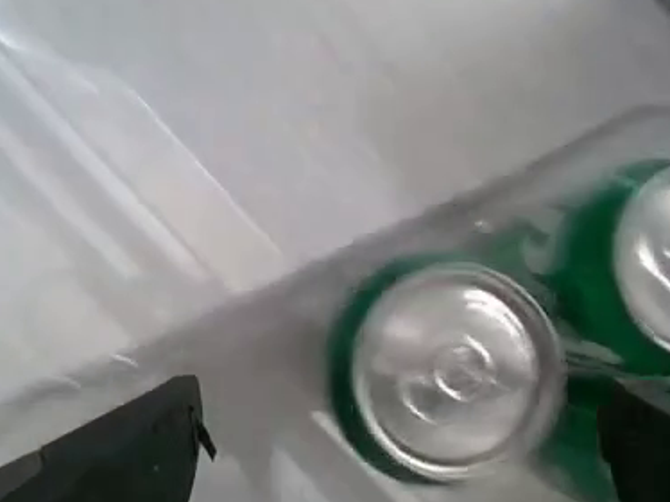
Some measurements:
If the camera pans right, will the silver lid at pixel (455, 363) drift toward the middle of the frame?
A: no
B: yes
B
For a grab at the centre of this view, which way should the robot correct to get the silver lid, left or right?
A: right
B: left
A
